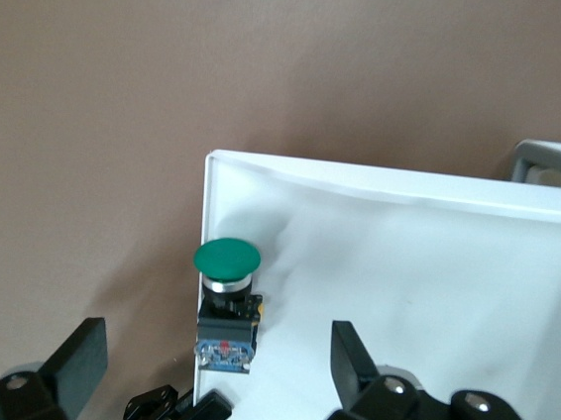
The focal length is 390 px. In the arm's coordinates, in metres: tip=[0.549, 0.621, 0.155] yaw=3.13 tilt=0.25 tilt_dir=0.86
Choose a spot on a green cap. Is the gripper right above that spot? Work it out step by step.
Green cap: at (223, 259)
Spot straight below the gripper: (255, 231)
Offset right in the picture ≈ -0.018 m
Offset up in the picture ≈ -0.009 m
Picture right, in the arm's axes = (cos(yaw), sin(yaw)) = (cos(3.13), sin(3.13)) = (-1.000, 0.012)
Picture up, in the arm's axes = (-sin(yaw), cos(yaw)) = (-0.012, -1.000)
Move = offset right * picture right + offset up * picture up = -0.018 * (-1.000, 0.012) + (-0.009) * (-0.012, -1.000) = (0.018, 0.009) m
New position = tip + move = (0.549, 0.621) + (0.018, 0.009) = (0.567, 0.630) m
Length of the move = sqrt(0.018^2 + 0.009^2) = 0.02012 m
Lined up (within 0.02 m)? 0.02012 >= 0.02, so no
